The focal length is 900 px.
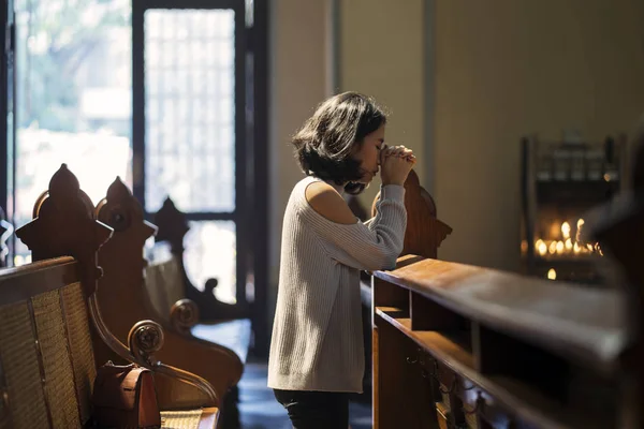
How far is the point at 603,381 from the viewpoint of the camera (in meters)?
1.27

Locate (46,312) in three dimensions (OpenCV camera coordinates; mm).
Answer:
(-745, 266, 2449)

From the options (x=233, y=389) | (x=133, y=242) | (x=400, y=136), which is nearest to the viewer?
(x=133, y=242)

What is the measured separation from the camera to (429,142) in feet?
24.5

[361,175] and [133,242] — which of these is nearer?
[361,175]

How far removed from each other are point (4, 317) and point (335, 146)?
1.03m

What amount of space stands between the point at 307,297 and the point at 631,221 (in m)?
1.71

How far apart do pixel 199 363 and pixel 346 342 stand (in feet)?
6.36

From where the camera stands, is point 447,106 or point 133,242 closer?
point 133,242

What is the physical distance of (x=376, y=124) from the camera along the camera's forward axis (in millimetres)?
2654

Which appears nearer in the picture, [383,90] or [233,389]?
[233,389]

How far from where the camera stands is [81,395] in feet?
9.12

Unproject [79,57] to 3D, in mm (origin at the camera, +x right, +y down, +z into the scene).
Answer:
(-2712, -1762, 10141)

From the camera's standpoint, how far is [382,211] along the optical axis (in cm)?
265

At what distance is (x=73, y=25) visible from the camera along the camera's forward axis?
33.1ft

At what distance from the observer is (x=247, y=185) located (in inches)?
326

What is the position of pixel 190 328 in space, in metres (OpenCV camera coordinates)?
(-0.79, 0.68, 5.41)

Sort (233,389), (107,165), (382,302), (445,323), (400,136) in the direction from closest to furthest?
(445,323), (382,302), (233,389), (400,136), (107,165)

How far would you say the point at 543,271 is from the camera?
7.43 m

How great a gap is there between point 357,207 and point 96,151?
396 cm

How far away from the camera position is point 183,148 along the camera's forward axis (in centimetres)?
841

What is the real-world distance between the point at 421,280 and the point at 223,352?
102 inches

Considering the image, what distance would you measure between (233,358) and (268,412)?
5.23 feet
